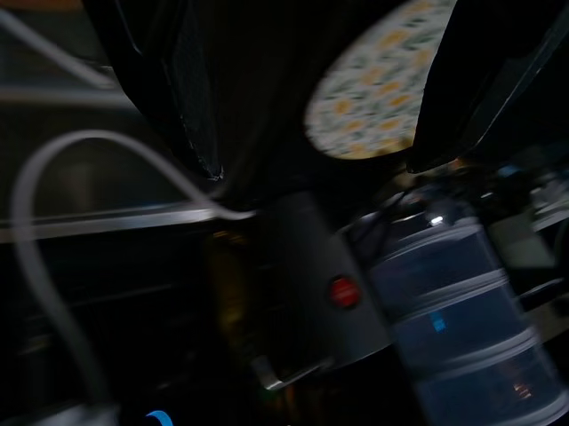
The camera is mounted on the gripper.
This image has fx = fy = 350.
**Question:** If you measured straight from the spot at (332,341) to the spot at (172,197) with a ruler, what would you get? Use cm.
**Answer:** 28.7 centimeters

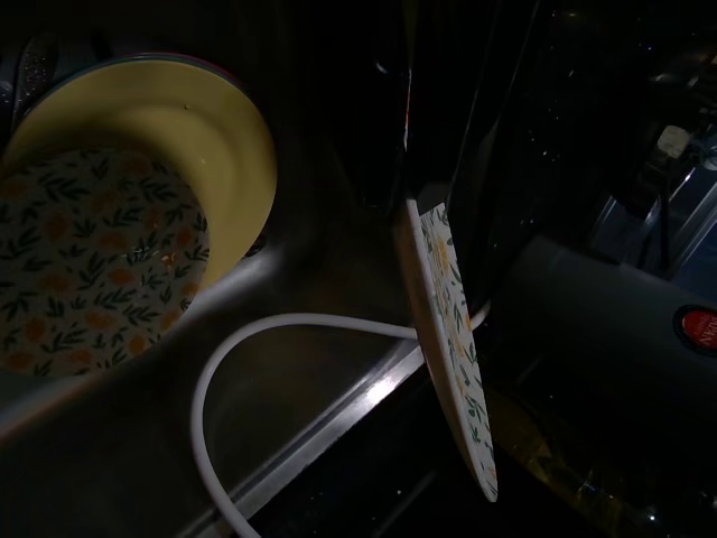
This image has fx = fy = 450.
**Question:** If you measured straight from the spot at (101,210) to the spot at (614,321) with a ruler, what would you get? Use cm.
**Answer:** 41.0 centimeters

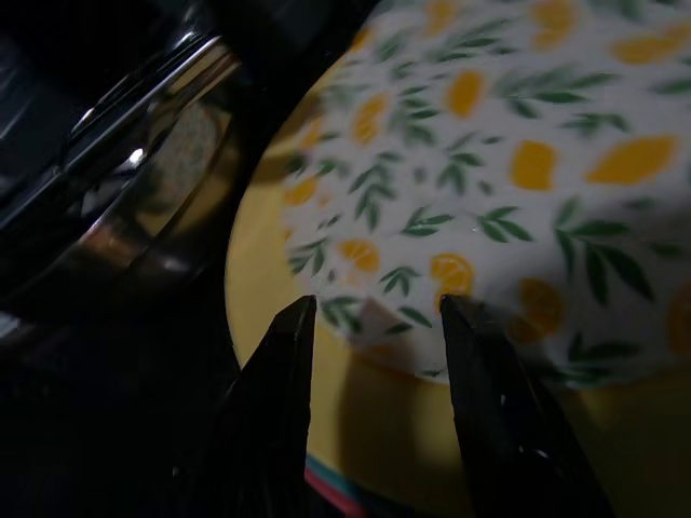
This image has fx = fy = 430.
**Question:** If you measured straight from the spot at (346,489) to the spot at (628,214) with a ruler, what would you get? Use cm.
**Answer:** 9.6 centimeters

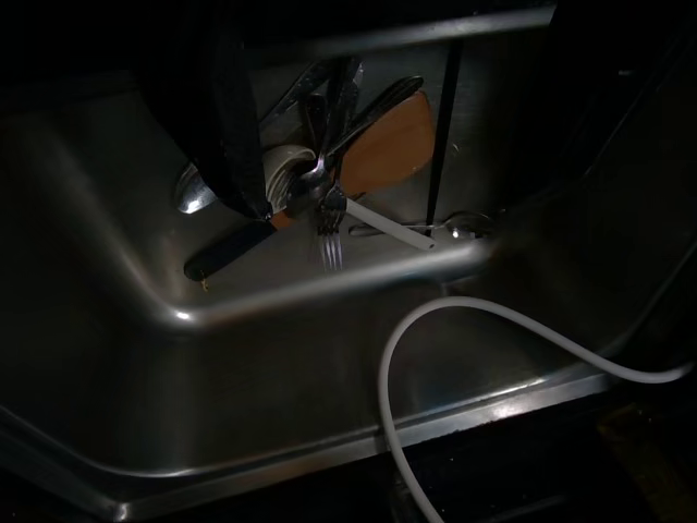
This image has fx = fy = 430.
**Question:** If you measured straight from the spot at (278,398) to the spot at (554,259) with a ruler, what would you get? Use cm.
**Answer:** 32.3 centimeters

